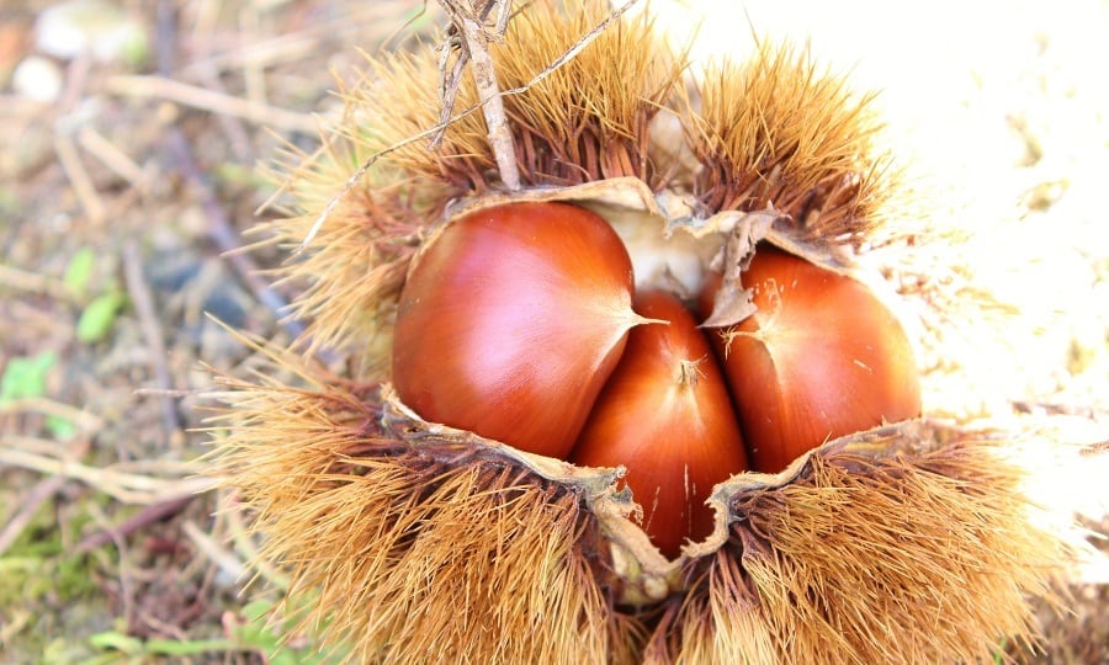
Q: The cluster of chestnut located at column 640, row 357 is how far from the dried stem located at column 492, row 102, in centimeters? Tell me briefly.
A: Looks like 3 centimetres.
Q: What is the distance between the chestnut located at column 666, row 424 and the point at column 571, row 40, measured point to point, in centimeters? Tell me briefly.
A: Looks like 4 centimetres.
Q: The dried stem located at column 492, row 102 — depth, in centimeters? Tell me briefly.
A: 13 centimetres from the camera.
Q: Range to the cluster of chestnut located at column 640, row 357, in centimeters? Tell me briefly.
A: I'd estimate 13 centimetres.
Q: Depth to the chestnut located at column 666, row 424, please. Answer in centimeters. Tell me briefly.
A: Around 12 centimetres.
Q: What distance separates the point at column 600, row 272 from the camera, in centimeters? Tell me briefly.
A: I'd estimate 13 centimetres.
